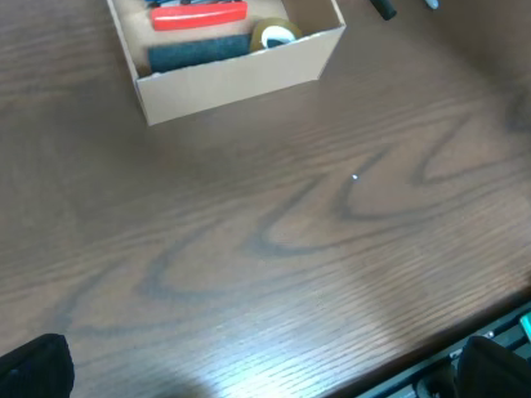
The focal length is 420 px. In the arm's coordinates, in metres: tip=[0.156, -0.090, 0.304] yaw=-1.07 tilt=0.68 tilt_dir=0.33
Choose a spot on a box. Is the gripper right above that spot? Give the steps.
Box: pixel (190, 89)
Spot straight below the gripper: (213, 315)
Offset right in the picture ~ -0.030 m
Offset up in the picture ~ 0.199 m
Picture right, in the arm's axes = (cos(yaw), sin(yaw)) = (cos(-1.07), sin(-1.07)) = (0.480, -0.877)
Picture up, in the arm's axes = (-sin(yaw), cos(yaw)) = (0.877, 0.480)
Move = offset right * picture right + offset up * picture up = -0.030 * (0.480, -0.877) + 0.199 * (0.877, 0.480) = (0.160, 0.122) m
Goal = tip + move = (0.156, -0.090) + (0.160, 0.122) = (0.316, 0.032) m
Distance to move = sqrt(0.160**2 + 0.122**2) = 0.201 m
Lined up (within 0.02 m)? 0.201 >= 0.02, so no
